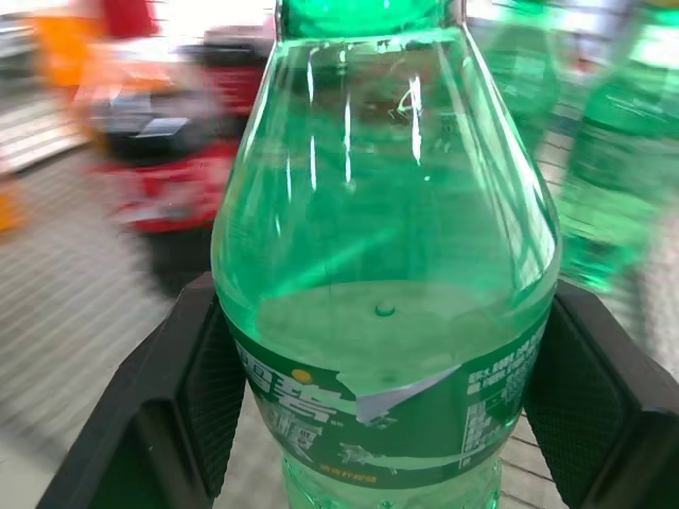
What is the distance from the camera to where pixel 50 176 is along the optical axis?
38.7cm

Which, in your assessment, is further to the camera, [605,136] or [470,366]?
[605,136]

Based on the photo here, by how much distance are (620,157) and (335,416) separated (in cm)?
21.4

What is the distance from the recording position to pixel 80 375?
0.707 feet

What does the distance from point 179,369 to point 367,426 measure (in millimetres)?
29

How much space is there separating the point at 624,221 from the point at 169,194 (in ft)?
0.78

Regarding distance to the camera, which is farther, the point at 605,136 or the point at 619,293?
the point at 619,293

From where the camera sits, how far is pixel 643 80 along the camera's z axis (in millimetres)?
194

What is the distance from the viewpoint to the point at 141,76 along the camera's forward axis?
0.17 meters

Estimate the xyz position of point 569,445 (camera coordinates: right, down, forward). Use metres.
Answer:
(0.039, 0.032, 0.069)

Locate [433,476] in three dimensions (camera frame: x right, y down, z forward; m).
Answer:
(0.017, 0.038, 0.070)

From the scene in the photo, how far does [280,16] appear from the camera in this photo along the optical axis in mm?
68

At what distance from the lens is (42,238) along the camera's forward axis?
1.032 feet

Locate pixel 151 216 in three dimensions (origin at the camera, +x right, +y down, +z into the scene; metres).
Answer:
(-0.084, -0.017, 0.191)

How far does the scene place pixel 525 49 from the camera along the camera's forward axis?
20.9 centimetres

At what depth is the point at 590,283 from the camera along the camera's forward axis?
0.841ft

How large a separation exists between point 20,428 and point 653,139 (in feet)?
1.08

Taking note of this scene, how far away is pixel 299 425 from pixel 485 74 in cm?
6.3

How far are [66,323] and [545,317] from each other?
26.3cm

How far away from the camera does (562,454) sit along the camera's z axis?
2.77 inches

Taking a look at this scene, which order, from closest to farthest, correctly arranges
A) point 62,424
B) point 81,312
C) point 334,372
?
point 334,372 → point 62,424 → point 81,312

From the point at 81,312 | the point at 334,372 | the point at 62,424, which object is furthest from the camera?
the point at 81,312

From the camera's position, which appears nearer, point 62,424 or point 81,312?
point 62,424
